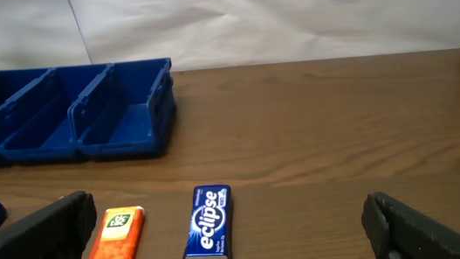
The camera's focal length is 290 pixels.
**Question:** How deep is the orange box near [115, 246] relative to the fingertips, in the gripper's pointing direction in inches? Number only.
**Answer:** 3.5

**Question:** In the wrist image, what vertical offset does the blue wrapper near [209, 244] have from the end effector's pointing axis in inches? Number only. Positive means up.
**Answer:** -5.8

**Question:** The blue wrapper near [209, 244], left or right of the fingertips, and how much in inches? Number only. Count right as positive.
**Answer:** -0.9

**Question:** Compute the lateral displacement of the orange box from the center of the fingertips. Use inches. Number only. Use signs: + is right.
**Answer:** -4.2

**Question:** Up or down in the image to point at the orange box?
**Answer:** down

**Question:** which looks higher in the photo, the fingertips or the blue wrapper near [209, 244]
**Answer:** the fingertips

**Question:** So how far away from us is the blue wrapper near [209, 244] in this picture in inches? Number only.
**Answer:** 9.6

